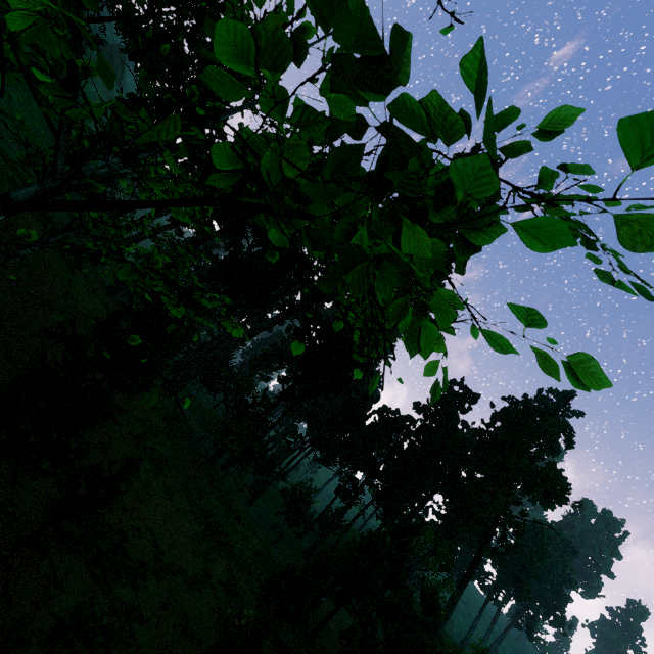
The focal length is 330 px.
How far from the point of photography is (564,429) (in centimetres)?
6006

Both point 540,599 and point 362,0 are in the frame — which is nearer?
point 362,0

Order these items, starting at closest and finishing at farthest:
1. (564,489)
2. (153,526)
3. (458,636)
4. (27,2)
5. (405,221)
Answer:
(405,221) → (27,2) → (153,526) → (564,489) → (458,636)

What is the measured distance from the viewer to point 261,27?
5.21 ft

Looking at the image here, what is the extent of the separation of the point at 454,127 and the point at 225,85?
129cm

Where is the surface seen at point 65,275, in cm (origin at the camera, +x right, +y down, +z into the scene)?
(-1870, -370, 2342)

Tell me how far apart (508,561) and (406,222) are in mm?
92755

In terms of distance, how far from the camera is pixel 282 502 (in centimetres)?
5909

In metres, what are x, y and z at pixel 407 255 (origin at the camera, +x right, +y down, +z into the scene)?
(0.96, -0.85, 3.92)

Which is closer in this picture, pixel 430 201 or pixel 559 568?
pixel 430 201

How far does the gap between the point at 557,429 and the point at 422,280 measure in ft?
240

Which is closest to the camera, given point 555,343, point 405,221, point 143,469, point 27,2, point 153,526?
point 555,343

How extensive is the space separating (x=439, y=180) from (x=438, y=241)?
45 centimetres

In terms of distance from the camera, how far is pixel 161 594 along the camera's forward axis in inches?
541

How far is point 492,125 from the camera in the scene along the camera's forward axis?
1.31 metres

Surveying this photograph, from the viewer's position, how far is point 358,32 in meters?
1.53

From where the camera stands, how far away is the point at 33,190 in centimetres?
478

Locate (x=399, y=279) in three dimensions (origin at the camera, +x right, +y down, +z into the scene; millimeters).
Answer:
(445, -293, 2020)

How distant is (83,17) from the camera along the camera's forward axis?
4.29 m

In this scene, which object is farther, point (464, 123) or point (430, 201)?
point (430, 201)

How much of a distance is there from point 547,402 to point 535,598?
42.9m

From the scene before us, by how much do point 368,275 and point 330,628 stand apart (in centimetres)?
4410

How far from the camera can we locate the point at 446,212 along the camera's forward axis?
2381 mm
